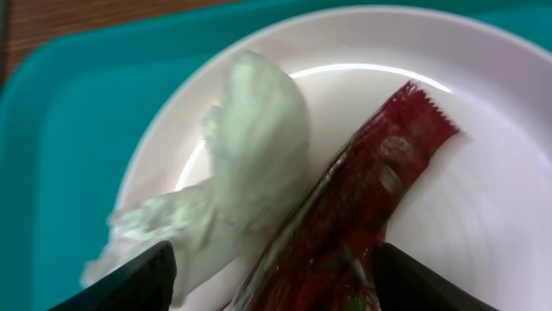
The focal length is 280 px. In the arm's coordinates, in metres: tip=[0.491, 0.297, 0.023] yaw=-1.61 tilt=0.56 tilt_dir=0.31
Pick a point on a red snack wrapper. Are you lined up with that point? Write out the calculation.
Red snack wrapper: at (311, 276)
Going straight down, the gripper lands at: (279, 249)
Offset right in the image ≈ 0.011 m
Offset up in the image ≈ -0.010 m
Image right, in the arm's axes = (cos(yaw), sin(yaw)) = (cos(-1.61), sin(-1.61)) = (-0.039, -0.999)
Image up, in the arm's axes = (-sin(yaw), cos(yaw)) = (0.999, -0.039)
Move = offset right * image right + offset up * image up = 0.011 * (-0.039, -0.999) + (-0.010) * (0.999, -0.039) = (-0.010, -0.011) m
New position = tip + move = (0.491, 0.297) + (-0.010, -0.011) = (0.481, 0.286) m
Distance to move = sqrt((-0.010)^2 + (-0.011)^2) = 0.015 m
Lined up (within 0.02 m)? 0.015 < 0.02, so yes
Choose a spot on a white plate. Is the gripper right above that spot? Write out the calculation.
White plate: at (470, 225)
Going straight down, the gripper lands at: (279, 249)
Offset right in the image ≈ 0.068 m
Offset up in the image ≈ 0.010 m
Image right, in the arm's axes = (cos(yaw), sin(yaw)) = (cos(-1.61), sin(-1.61)) = (-0.039, -0.999)
Image up, in the arm's axes = (-sin(yaw), cos(yaw)) = (0.999, -0.039)
Move = offset right * image right + offset up * image up = 0.068 * (-0.039, -0.999) + 0.010 * (0.999, -0.039) = (0.007, -0.068) m
New position = tip + move = (0.491, 0.297) + (0.007, -0.068) = (0.498, 0.229) m
Distance to move = sqrt(0.007^2 + (-0.068)^2) = 0.068 m
Lined up (within 0.02 m)? 0.068 >= 0.02, so no
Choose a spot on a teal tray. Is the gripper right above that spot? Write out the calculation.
Teal tray: at (89, 89)
Going straight down, the gripper lands at: (279, 249)
Offset right in the image ≈ -0.111 m
Offset up in the image ≈ 0.075 m
Image right, in the arm's axes = (cos(yaw), sin(yaw)) = (cos(-1.61), sin(-1.61)) = (-0.039, -0.999)
Image up, in the arm's axes = (-sin(yaw), cos(yaw)) = (0.999, -0.039)
Move = offset right * image right + offset up * image up = -0.111 * (-0.039, -0.999) + 0.075 * (0.999, -0.039) = (0.079, 0.108) m
New position = tip + move = (0.491, 0.297) + (0.079, 0.108) = (0.570, 0.405) m
Distance to move = sqrt(0.079^2 + 0.108^2) = 0.134 m
Lined up (within 0.02 m)? 0.134 >= 0.02, so no
